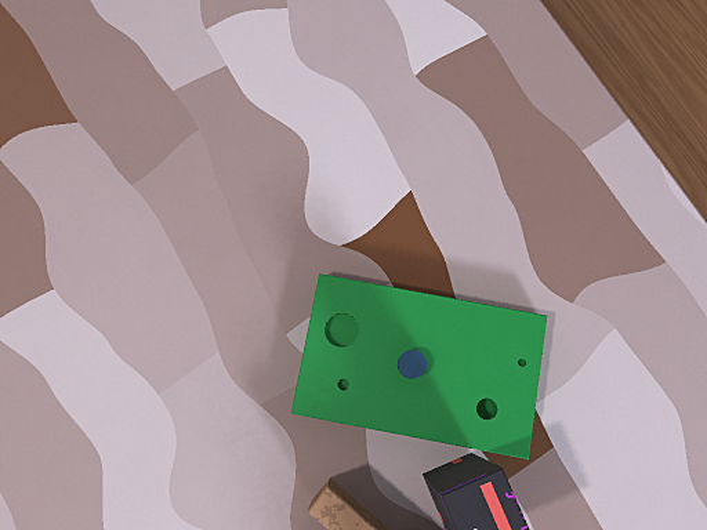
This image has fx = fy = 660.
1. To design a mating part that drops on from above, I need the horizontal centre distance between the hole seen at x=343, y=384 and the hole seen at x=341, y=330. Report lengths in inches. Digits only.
1
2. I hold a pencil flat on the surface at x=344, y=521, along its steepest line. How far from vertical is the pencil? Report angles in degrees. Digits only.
90
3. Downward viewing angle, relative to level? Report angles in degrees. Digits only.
79
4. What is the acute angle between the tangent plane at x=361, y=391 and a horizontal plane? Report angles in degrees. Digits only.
0
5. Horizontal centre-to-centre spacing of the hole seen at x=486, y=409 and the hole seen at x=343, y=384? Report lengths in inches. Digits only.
3
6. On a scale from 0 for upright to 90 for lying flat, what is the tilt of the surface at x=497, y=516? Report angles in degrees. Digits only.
90
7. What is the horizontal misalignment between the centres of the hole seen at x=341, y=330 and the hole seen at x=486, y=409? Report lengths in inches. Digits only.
3
